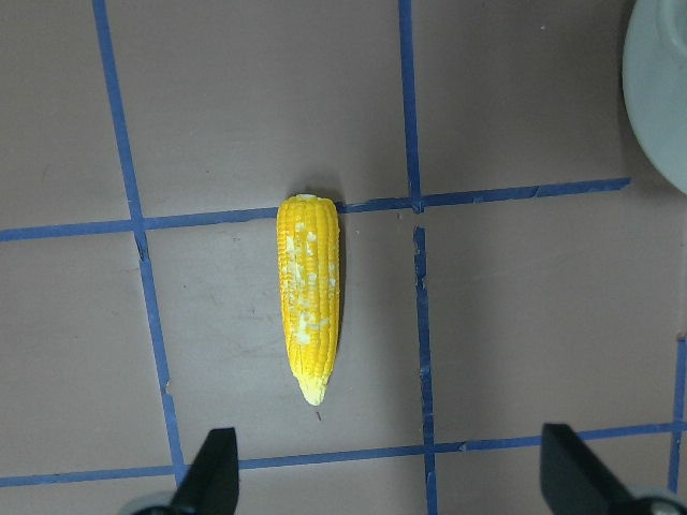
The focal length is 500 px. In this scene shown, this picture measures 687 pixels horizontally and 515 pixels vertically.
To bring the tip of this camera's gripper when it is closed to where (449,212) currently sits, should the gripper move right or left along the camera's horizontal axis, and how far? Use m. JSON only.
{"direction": "right", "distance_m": 0.072}

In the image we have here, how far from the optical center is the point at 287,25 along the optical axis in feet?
1.226

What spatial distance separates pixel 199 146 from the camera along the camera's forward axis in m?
0.392

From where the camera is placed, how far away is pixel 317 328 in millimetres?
386

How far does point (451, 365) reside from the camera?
1.446 feet

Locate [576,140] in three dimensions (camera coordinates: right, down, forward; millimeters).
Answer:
(184, -94, 400)

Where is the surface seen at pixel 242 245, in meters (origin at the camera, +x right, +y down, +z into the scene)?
(-0.088, -0.009, 0.412)

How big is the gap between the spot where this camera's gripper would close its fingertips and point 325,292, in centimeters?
22.6

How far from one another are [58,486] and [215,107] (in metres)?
0.374

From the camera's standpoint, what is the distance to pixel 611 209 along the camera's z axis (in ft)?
1.355

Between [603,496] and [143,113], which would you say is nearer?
[603,496]

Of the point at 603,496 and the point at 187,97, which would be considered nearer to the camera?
the point at 603,496

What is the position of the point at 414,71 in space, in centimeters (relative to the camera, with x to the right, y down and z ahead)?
(5.2, -14.3, 38.4)

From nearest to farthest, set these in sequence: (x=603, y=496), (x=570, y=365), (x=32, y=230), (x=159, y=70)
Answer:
1. (x=603, y=496)
2. (x=159, y=70)
3. (x=32, y=230)
4. (x=570, y=365)

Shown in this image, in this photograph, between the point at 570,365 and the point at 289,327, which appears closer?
the point at 289,327

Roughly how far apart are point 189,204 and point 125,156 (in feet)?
0.201

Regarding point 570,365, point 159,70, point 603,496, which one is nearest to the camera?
point 603,496

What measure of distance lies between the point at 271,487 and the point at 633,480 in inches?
13.53

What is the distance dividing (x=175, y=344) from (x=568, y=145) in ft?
1.206

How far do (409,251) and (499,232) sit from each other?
3.02 inches

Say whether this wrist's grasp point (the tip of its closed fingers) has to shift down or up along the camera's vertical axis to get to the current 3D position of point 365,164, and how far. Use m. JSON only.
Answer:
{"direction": "up", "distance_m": 0.132}

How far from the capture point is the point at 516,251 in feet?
1.374

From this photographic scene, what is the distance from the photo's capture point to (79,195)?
15.66 inches

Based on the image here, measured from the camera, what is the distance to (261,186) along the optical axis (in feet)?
1.316

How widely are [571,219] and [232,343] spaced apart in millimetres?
306

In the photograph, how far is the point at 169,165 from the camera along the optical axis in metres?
0.395

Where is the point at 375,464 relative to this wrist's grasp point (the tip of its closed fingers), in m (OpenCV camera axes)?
(0.013, 0.134, 0.300)
